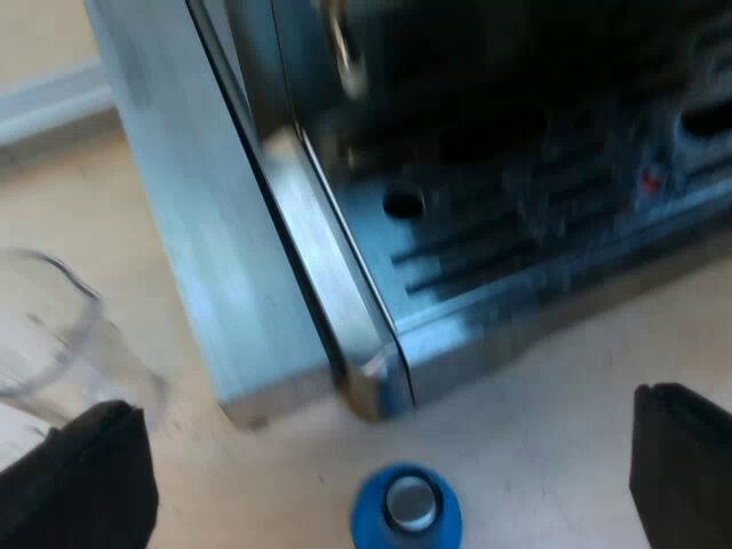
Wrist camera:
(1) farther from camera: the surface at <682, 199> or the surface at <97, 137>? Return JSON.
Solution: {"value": "surface at <97, 137>"}
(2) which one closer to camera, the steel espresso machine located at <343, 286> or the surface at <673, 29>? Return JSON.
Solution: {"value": "steel espresso machine located at <343, 286>"}
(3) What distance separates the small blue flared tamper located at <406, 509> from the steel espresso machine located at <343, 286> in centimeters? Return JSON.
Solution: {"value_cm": 10.3}
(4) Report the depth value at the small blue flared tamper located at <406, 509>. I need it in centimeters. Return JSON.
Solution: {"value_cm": 30.9}
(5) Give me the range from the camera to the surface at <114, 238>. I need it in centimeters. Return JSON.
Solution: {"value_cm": 37.7}
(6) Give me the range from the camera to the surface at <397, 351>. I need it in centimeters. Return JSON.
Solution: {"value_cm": 29.5}
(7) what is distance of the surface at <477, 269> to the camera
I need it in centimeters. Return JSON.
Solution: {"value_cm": 30.8}
